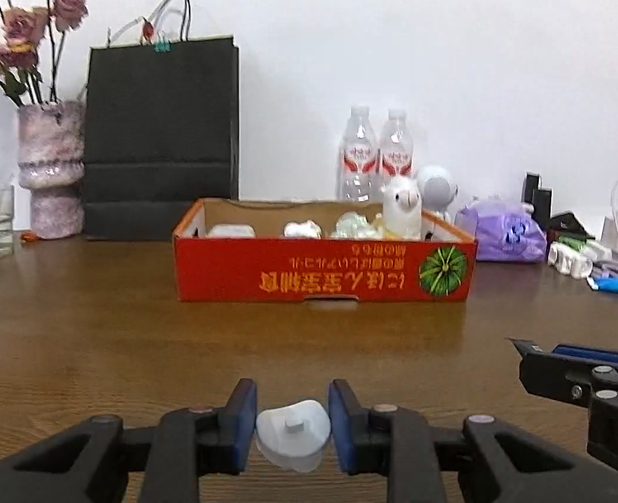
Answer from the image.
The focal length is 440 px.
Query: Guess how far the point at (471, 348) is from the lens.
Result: ~36.8 cm
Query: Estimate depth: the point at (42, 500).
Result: ~5.3 cm
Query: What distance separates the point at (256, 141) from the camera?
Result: ~75.9 cm
